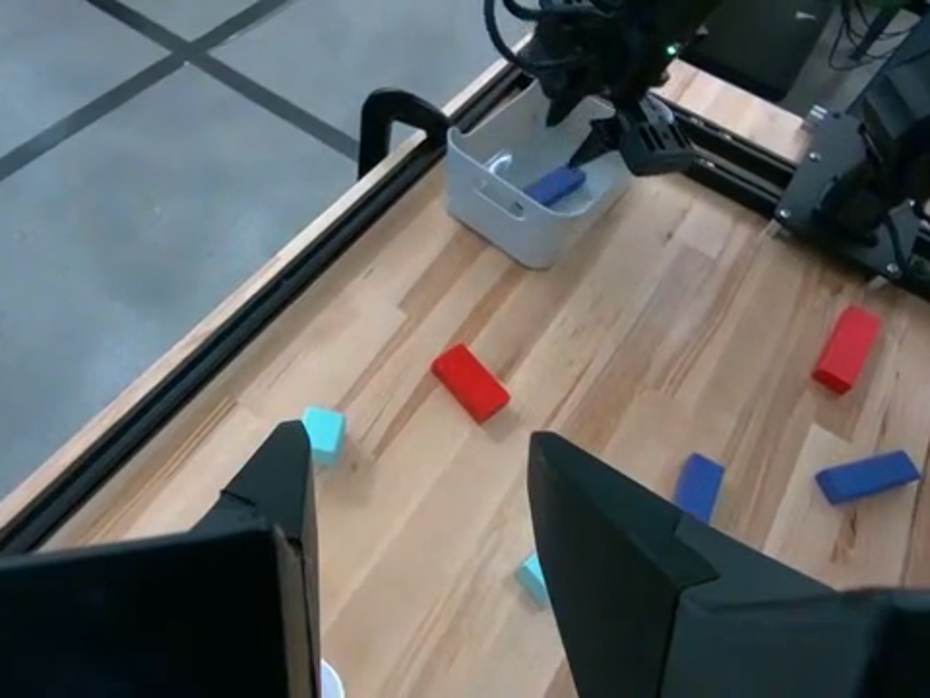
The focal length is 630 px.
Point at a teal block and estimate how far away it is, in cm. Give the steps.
Pixel: (322, 419)
Edges: (324, 410), (324, 466)
Size in the image = 466 - 410 = 56 px
Actual size ~ 3.9 cm
Distance from the camera = focal length * actual size / size in the image = 630 * 3.9 / 56 = 43.9 cm
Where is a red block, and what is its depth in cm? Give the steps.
Pixel: (477, 388)
Edges: (443, 352), (495, 410)
Size in the image = sqrt((495 - 443)**2 + (410 - 352)**2) = 78 px
Actual size ~ 6.1 cm
Distance from the camera = focal length * actual size / size in the image = 630 * 6.1 / 78 = 49.3 cm
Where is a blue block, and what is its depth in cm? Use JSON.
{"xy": [876, 474], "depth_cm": 47.5}
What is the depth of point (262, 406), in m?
0.470
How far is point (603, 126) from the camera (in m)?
0.519
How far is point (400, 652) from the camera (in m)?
0.394
